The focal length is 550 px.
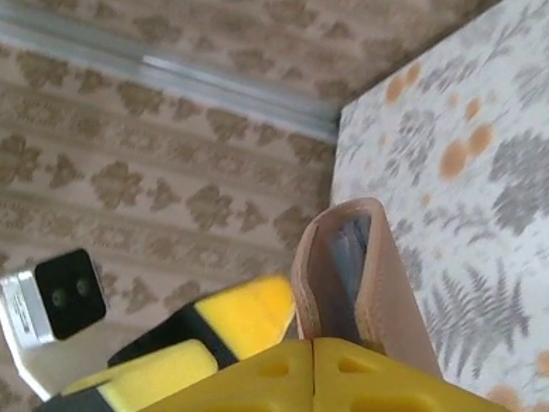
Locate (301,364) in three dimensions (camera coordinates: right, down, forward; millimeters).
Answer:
(4, 23, 83)

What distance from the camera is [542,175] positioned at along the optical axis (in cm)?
43.0

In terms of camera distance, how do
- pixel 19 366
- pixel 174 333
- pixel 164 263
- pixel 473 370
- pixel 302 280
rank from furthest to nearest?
1. pixel 164 263
2. pixel 473 370
3. pixel 174 333
4. pixel 19 366
5. pixel 302 280

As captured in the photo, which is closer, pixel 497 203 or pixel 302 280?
pixel 302 280

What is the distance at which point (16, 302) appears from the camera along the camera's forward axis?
0.280 meters

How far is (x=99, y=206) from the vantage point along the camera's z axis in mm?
767

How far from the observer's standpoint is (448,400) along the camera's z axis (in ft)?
0.233

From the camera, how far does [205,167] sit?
829 millimetres

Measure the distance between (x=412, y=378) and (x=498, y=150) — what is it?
1.488 ft

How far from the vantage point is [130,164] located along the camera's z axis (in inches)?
31.11

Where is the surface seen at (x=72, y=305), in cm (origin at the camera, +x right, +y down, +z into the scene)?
(-10.3, 5.0, 29.2)

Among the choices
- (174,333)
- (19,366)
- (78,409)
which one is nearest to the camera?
(78,409)

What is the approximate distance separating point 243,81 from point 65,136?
26.7cm

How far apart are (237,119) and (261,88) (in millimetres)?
61

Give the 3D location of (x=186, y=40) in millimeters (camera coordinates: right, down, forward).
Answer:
(-121, -230, 755)

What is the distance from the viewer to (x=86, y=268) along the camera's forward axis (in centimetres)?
30.7

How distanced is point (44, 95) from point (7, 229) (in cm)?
18.7

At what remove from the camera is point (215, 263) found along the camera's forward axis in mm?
812

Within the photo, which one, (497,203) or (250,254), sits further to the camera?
(250,254)

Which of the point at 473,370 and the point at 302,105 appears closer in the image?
the point at 473,370

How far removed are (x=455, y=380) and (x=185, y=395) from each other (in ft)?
1.498

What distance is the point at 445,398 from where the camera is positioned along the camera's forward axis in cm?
7.1

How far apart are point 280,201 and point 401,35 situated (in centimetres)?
32.7
